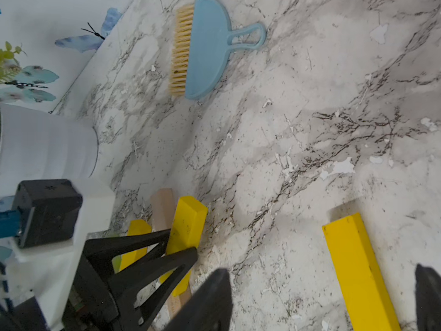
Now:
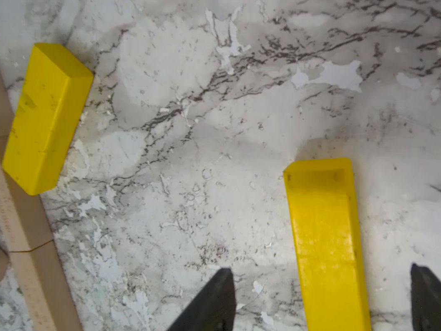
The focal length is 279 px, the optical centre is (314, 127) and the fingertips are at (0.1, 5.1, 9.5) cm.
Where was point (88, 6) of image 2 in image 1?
[221, 167]
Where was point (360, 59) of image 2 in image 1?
[350, 155]
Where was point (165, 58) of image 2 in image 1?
[258, 183]
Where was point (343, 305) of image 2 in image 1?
[373, 312]
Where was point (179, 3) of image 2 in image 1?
[262, 153]
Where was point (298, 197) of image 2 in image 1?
[331, 240]
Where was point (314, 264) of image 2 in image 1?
[351, 286]
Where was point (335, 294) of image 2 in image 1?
[368, 306]
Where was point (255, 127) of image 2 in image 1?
[306, 208]
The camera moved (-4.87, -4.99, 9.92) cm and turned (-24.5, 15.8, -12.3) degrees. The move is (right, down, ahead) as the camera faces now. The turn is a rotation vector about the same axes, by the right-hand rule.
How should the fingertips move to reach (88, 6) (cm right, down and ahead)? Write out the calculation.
In image 1: (221, 167)
Lens distortion: small
Corrected for the turn = (221, 167) rotated by (24.5, -15.8, 12.3) degrees = (122, 7)
Shift in x = 122 - 88 = 34 px
Pixels from centre = 122 - 314 = -192 px
Depth = (focal length * move right - pixels from centre * move ahead) / shift = (279 * (-4.87) - (-192) * 9.92) / 34 = (-1358.73 - (-1904.64)) / 34 = 545.91 / 34 = 16.1 cm
Right of the camera: about -13.1 cm
Down from the camera: about -6.6 cm
Offset = (right, down, depth) - fingertips = (-13.1, -6.6, 16.1) - (0.1, 5.1, 9.5) = (-13.2, -11.7, 6.6) cm
Between the fingers? no
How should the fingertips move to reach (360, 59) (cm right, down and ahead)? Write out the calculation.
In image 1: (350, 155)
Lens distortion: small
Corrected for the turn = (350, 155) rotated by (24.5, -15.8, 12.3) degrees = (278, 31)
Shift in x = 278 - 360 = -82 px
Pixels from centre = 278 - 314 = -36 px
Depth = (focal length * move right - pixels from centre * move ahead) / shift = (279 * (-4.87) - (-36) * 9.92) / (-82) = (-1358.73 - (-357.12)) / (-82) = -1001.61 / (-82) = 12.2 cm
Right of the camera: about 2.0 cm
Down from the camera: about -2.8 cm
Offset = (right, down, depth) - fingertips = (2.0, -2.8, 12.2) - (0.1, 5.1, 9.5) = (1.9, -7.9, 2.7) cm
Between the fingers? no
